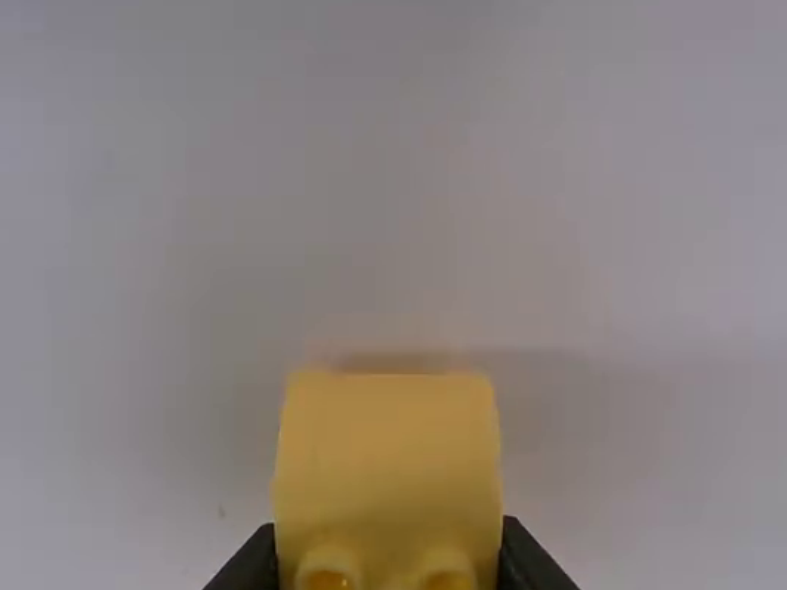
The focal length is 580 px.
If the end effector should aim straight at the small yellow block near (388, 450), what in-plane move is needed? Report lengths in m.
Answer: left 0.001 m, then up 0.022 m
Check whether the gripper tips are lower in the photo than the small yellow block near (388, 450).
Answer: yes
